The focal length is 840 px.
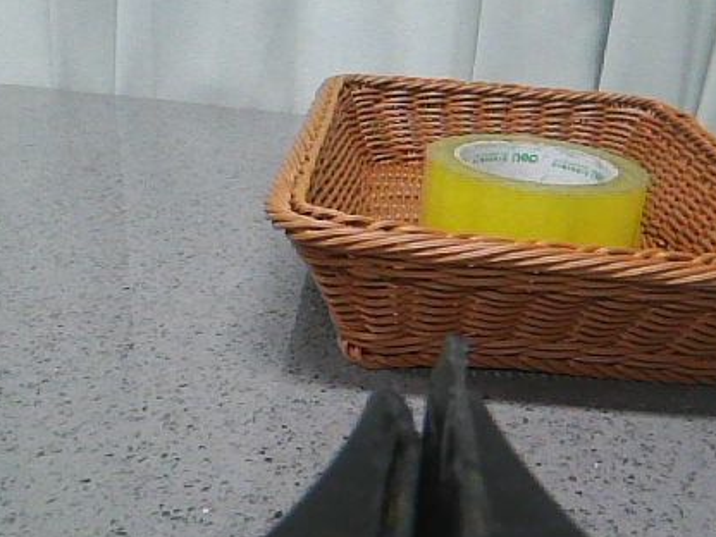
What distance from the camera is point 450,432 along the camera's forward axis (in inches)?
3.98

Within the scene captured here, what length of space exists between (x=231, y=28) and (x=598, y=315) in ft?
1.784

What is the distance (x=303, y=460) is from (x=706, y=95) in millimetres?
619

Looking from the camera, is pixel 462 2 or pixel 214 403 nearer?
pixel 214 403

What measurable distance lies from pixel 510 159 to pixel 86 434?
0.260 meters

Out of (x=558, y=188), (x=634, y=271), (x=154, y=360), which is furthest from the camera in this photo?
(x=558, y=188)

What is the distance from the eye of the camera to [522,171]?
1.483 ft

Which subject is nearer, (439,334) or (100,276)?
(439,334)

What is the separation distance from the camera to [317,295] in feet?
1.319

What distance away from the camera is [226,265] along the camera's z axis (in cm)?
42.9

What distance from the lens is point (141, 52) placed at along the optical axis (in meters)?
0.768

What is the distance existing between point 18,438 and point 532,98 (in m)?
0.417

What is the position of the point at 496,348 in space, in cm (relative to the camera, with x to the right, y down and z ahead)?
(5.4, 3.1, 32.5)

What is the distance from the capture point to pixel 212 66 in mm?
770

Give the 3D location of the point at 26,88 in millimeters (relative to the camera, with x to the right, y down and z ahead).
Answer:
(-293, -160, 784)

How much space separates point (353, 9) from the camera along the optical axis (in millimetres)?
743

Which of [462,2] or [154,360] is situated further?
[462,2]

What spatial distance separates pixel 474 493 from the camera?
0.280ft

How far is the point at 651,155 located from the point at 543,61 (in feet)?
0.770

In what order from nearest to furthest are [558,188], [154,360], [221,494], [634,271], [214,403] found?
[221,494] < [634,271] < [214,403] < [154,360] < [558,188]

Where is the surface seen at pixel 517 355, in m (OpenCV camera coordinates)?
(0.063, 0.034, 0.329)

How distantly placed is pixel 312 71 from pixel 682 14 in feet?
1.087

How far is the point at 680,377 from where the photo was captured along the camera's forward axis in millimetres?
336
